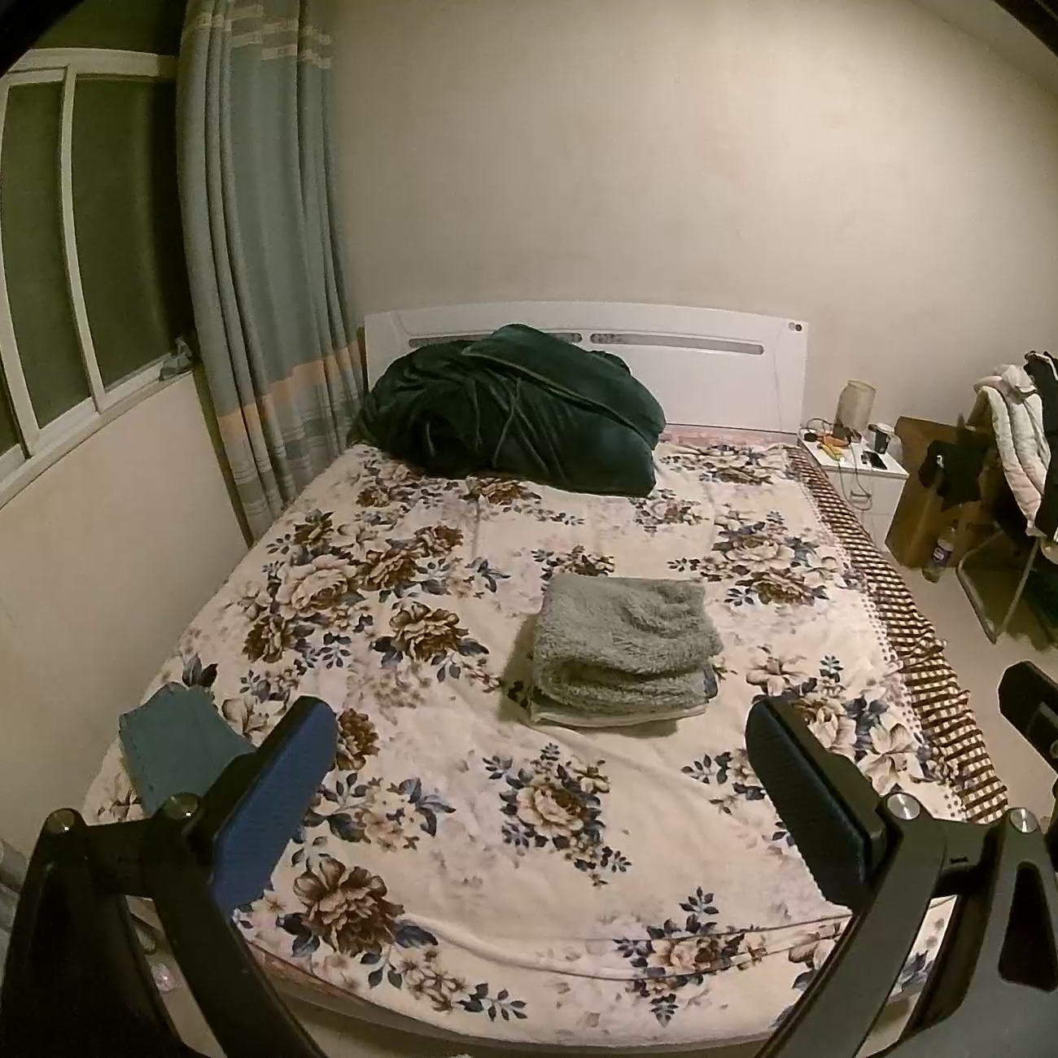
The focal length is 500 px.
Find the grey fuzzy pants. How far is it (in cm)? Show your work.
Position in the image: (624, 652)
Opposite edges: (528, 646), (713, 658)
Size in pixels = √((713 - 528)² + (658 - 646)²) = 185 px
Actual size ≈ 22.8 cm
Distance from the camera = focal length × actual size / size in pixels = 500 × 22.8 / 185 = 61.6 cm
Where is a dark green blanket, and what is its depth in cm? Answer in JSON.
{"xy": [509, 412], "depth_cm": 112.0}
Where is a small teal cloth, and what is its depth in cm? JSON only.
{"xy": [179, 745], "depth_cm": 51.2}
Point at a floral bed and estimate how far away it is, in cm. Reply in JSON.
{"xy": [452, 855], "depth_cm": 48.7}
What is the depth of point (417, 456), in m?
1.21
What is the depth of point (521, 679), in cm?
70.0
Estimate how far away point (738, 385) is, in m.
1.49
